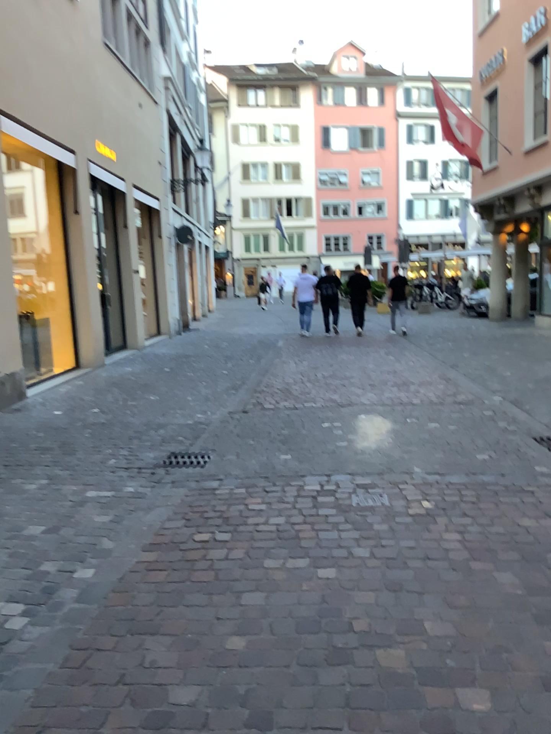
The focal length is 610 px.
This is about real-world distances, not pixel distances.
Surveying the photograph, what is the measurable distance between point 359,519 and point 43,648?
1741 mm

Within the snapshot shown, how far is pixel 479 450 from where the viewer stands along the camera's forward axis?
183 inches

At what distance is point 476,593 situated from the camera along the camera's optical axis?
2.52 metres

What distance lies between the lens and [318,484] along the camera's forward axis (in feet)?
13.3

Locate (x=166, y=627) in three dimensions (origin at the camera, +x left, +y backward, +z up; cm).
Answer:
(43, -240, -106)

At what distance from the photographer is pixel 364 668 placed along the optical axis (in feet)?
6.77

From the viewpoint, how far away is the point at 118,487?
4234 millimetres

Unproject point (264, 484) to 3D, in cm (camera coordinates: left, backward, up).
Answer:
(7, -415, -86)

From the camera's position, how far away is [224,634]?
91.6 inches

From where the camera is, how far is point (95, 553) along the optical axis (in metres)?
3.15

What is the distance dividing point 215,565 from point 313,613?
661mm

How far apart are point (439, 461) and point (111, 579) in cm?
252

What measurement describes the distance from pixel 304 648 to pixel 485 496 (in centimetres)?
189

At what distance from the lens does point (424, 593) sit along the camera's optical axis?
2543 mm

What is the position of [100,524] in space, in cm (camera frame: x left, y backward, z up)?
(102, -355, -97)

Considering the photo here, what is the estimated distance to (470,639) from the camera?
2201 mm
